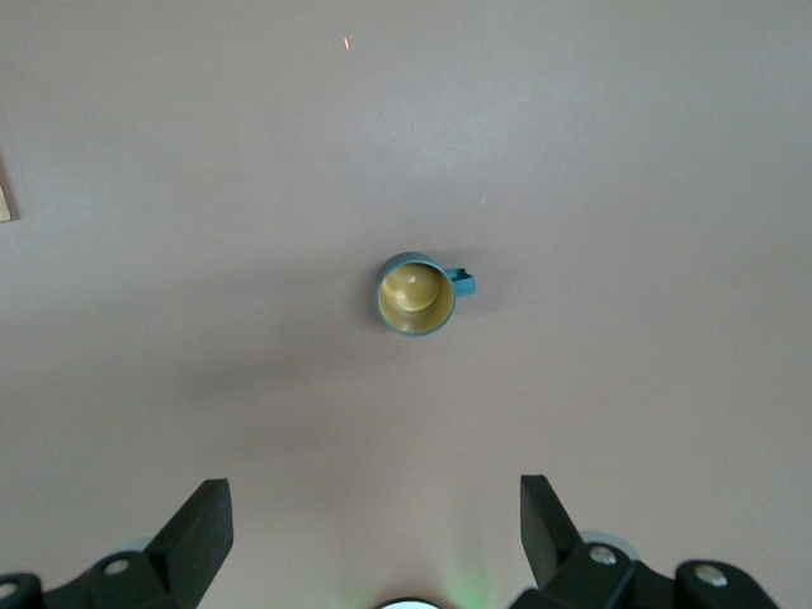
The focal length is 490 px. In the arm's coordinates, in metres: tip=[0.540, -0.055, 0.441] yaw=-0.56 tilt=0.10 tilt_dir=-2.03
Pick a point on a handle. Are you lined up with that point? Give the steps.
Handle: at (463, 282)
Where the gripper would land: (392, 276)
Gap right in the picture ≈ 0.076 m
Gap up in the picture ≈ 0.004 m
Picture right, in the arm's axes = (cos(yaw), sin(yaw)) = (cos(-0.56), sin(-0.56)) = (0.847, -0.531)
Picture up, in the arm's axes = (-sin(yaw), cos(yaw)) = (0.531, 0.847)
Move = gap right × picture right + gap up × picture up = 0.076 × (0.847, -0.531) + 0.004 × (0.531, 0.847) = (0.066, -0.037) m
New position = tip + move = (0.540, -0.055) + (0.066, -0.037) = (0.606, -0.092) m
Length of the move = √(0.066² + (-0.037)²) = 0.076 m
Lined up (within 0.02 m)? 0.076 ≥ 0.02, so no
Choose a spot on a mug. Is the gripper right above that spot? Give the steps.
Mug: at (419, 292)
Where the gripper would land: (392, 276)
Gap right in the picture ≈ 0.032 m
Gap up in the picture ≈ -0.020 m
Picture right, in the arm's axes = (cos(yaw), sin(yaw)) = (cos(-0.56), sin(-0.56)) = (0.847, -0.531)
Picture up, in the arm's axes = (-sin(yaw), cos(yaw)) = (0.531, 0.847)
Move = gap right × picture right + gap up × picture up = 0.032 × (0.847, -0.531) + (-0.020) × (0.531, 0.847) = (0.016, -0.034) m
New position = tip + move = (0.540, -0.055) + (0.016, -0.034) = (0.556, -0.089) m
Length of the move = √(0.016² + (-0.034)²) = 0.038 m
Lined up (within 0.02 m)? 0.038 ≥ 0.02, so no
